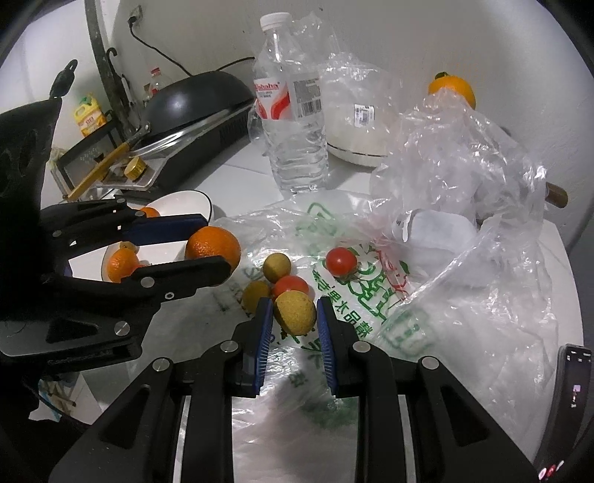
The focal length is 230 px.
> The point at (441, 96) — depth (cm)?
13.0 cm
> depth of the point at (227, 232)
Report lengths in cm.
14.3 cm
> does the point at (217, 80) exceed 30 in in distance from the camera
no
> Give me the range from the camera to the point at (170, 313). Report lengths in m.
0.196 m
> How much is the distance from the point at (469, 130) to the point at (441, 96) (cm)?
4.8 cm
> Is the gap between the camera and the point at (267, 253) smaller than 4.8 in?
no
